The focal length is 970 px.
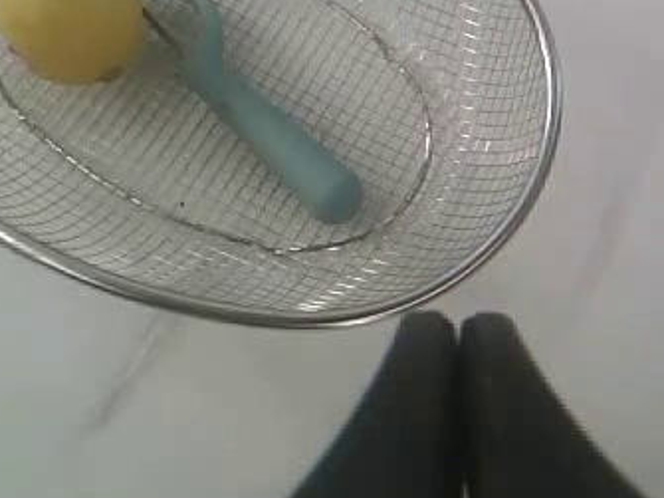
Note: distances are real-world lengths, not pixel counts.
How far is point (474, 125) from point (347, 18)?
85 mm

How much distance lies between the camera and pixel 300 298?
1.283ft

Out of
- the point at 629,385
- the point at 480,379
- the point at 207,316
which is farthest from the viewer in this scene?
the point at 629,385

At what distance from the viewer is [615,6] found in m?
0.461

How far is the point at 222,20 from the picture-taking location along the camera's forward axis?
0.456 metres

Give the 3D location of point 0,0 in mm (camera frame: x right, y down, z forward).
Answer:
(-129, -98, 395)

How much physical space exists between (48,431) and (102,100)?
0.460 feet

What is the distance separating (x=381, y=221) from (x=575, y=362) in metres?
0.101

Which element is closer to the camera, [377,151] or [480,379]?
[480,379]

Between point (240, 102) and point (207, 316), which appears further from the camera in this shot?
point (240, 102)

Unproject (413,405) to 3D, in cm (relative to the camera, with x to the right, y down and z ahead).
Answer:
(0.8, 1.5, 9.5)

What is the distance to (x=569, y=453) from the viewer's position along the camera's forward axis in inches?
3.42

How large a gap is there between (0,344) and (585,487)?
368 millimetres

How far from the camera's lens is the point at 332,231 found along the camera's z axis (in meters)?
0.424

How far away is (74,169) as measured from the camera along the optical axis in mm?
432

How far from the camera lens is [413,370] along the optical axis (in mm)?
102

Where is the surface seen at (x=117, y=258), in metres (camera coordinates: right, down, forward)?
(-0.082, 0.003, 0.394)

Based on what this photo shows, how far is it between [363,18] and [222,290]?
152 mm

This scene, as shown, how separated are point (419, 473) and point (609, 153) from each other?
379mm

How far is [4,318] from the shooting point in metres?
0.420

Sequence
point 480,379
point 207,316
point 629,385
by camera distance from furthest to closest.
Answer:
1. point 629,385
2. point 207,316
3. point 480,379

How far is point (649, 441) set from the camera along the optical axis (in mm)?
400
